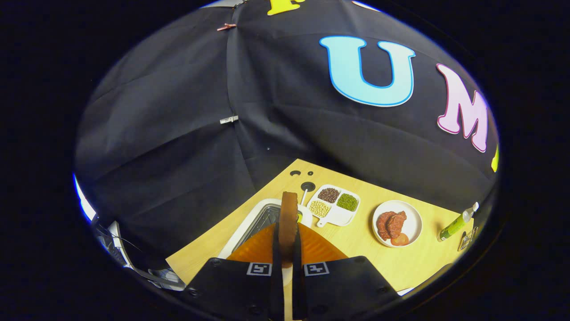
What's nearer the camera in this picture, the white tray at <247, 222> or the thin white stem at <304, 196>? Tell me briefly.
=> The white tray is closest.
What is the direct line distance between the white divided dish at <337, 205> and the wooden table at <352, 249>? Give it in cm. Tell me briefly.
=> My estimate is 17.6cm.
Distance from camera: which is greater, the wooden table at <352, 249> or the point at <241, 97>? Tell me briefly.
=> The point at <241, 97> is more distant.
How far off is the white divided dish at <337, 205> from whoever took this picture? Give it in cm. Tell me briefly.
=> I'd say 44.0cm.
